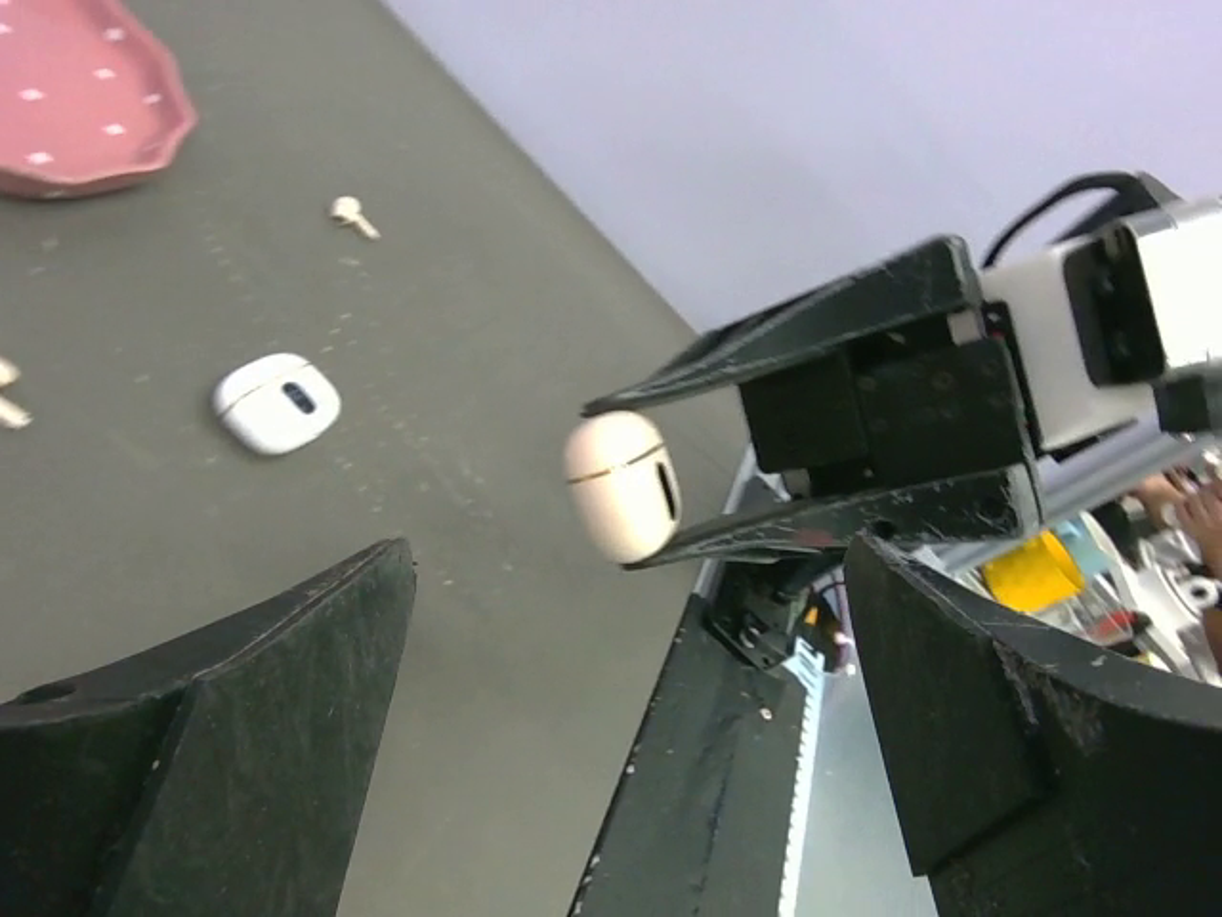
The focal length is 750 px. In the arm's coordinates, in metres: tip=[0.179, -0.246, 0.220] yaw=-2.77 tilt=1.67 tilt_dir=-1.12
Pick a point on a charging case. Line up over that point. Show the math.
Charging case: at (617, 459)
Where the gripper would land: (262, 851)
Offset right in the image ≈ 0.015 m
Offset up in the image ≈ 0.058 m
Image right, in the arm's axes = (cos(yaw), sin(yaw)) = (cos(-2.77), sin(-2.77)) = (-0.932, -0.363)
Image up, in the arm's axes = (-sin(yaw), cos(yaw)) = (0.363, -0.932)
Move = offset right × image right + offset up × image up = 0.015 × (-0.932, -0.363) + 0.058 × (0.363, -0.932) = (0.007, -0.060) m
New position = tip + move = (0.179, -0.246) + (0.007, -0.060) = (0.186, -0.306) m
Length of the move = √(0.007² + (-0.060)²) = 0.060 m
Lined up before the move (within 0.02 m)? 0.060 ≥ 0.02, so no
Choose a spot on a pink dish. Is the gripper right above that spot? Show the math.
Pink dish: at (96, 106)
Where the gripper would land: (262, 851)
Offset right in the image ≈ -0.213 m
Offset up in the image ≈ 0.310 m
Image right, in the arm's axes = (cos(yaw), sin(yaw)) = (cos(-2.77), sin(-2.77)) = (-0.932, -0.363)
Image up, in the arm's axes = (-sin(yaw), cos(yaw)) = (0.363, -0.932)
Move = offset right × image right + offset up × image up = -0.213 × (-0.932, -0.363) + 0.310 × (0.363, -0.932) = (0.311, -0.212) m
New position = tip + move = (0.179, -0.246) + (0.311, -0.212) = (0.490, -0.458) m
Length of the move = √(0.311² + (-0.212)²) = 0.376 m
Lined up (within 0.02 m)? 0.376 ≥ 0.02, so no
